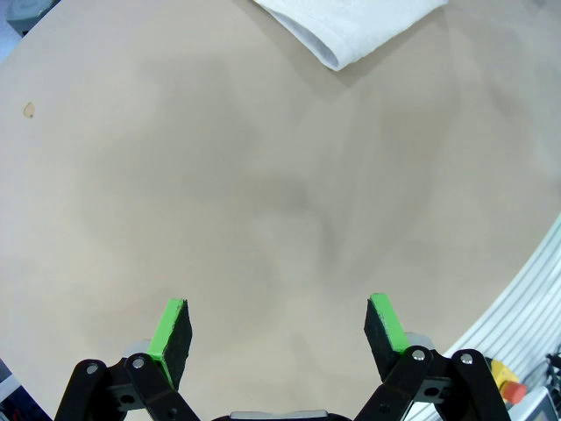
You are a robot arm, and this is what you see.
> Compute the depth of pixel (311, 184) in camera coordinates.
Approx. 27.6 cm
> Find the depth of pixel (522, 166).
Approx. 29.4 cm
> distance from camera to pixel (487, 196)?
Approx. 29.1 cm
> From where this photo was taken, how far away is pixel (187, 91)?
Approx. 26.3 cm
